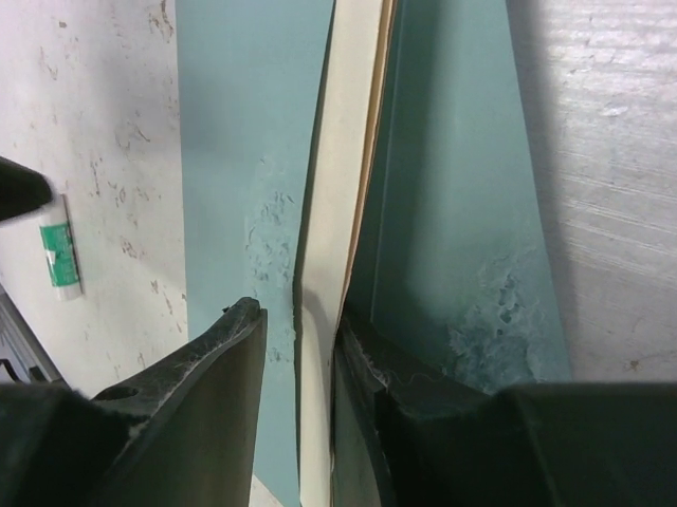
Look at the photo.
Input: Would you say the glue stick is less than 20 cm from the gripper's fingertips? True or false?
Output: False
